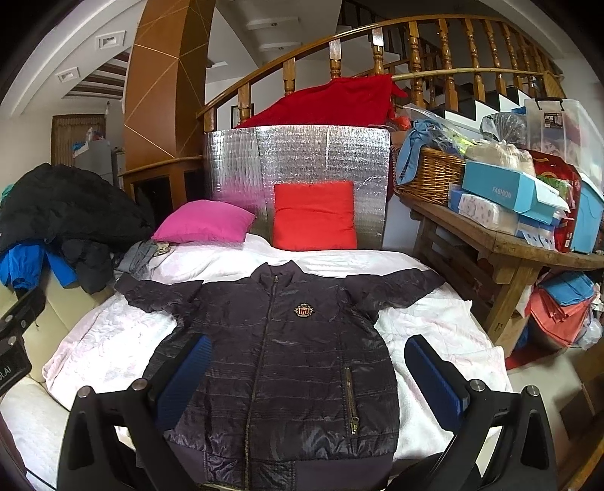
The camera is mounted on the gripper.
The distance between the lens and the red pillow at <315, 215> is 109.1 centimeters.
Of the dark quilted zip jacket at <279, 348> and the silver foil panel at <298, 159>, the camera is farther from the silver foil panel.
The nearer to the camera, of the cluttered wooden bench at <502, 246> and the pink pillow at <204, 223>, is the cluttered wooden bench.
The z-distance from the camera to the spot at pixel <385, 101> is 92.3 centimeters.
Comparing how far the spot at pixel <115, 264> and the white bed cover at <446, 329> are from the camera, the farther is the spot at pixel <115, 264>.
The spot at pixel <275, 196> has a depth from the camera of 116.7 centimeters.
